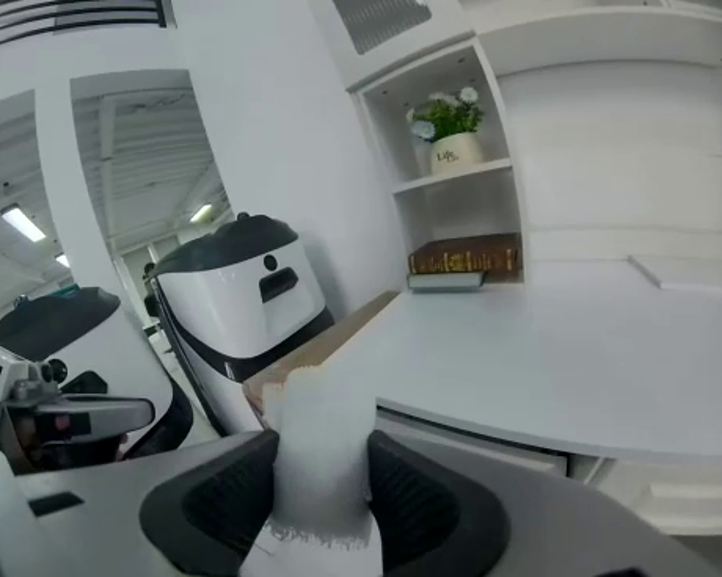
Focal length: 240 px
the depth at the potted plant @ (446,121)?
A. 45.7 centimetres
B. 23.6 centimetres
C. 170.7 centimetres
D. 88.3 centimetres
A
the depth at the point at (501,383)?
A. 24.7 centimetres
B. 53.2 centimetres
A
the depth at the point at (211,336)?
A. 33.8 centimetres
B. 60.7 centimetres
B
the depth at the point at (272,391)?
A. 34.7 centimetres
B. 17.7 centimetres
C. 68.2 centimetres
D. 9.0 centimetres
D
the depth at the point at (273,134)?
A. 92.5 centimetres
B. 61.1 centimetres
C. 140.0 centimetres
A
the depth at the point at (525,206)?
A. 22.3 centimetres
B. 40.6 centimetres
B
